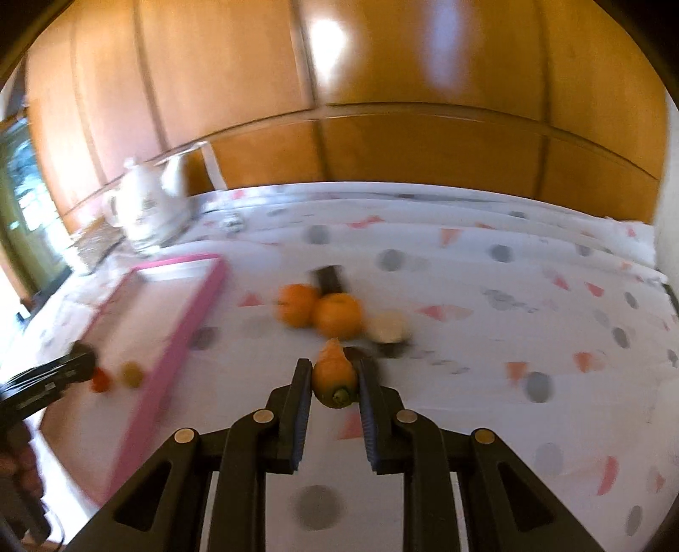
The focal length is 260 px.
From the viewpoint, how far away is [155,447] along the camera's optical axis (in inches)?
5.89

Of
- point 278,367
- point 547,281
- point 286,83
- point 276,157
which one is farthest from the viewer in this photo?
point 276,157

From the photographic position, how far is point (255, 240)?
0.34 m

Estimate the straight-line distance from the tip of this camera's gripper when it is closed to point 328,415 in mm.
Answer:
64

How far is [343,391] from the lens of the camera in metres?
0.10

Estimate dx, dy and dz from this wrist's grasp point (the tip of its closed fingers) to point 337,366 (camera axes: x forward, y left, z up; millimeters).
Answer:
(-20, 0, 6)

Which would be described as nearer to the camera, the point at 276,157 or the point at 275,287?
the point at 275,287

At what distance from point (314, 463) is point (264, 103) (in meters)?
0.50

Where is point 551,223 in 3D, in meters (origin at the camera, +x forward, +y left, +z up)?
(0.300, -0.352, 0.117)

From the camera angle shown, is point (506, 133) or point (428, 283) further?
point (506, 133)

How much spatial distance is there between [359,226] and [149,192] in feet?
1.25

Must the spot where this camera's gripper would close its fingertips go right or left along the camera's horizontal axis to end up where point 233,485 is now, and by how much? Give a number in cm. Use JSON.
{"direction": "left", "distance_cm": 2.6}

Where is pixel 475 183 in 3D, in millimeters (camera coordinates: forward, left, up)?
(363, -239, 189)

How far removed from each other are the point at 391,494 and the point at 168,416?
185mm

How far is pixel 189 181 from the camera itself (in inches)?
19.51

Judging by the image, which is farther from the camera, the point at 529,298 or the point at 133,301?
the point at 133,301

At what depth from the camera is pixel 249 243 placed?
0.33 metres

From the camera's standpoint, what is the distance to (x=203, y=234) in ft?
1.35

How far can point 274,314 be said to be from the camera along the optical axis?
250 mm

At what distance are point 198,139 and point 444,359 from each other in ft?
1.89

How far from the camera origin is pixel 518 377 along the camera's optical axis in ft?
0.54

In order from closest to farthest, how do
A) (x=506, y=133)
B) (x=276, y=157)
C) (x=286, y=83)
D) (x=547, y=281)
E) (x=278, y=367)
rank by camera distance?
(x=278, y=367) → (x=547, y=281) → (x=506, y=133) → (x=286, y=83) → (x=276, y=157)

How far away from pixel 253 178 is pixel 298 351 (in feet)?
1.30

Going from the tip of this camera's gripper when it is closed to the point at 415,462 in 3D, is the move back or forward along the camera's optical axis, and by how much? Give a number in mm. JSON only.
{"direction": "back", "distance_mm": 72}

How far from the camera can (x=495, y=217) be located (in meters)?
0.32

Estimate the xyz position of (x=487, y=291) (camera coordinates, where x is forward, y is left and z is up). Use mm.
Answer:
(237, -158, 4)

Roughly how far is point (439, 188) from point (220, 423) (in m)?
0.42
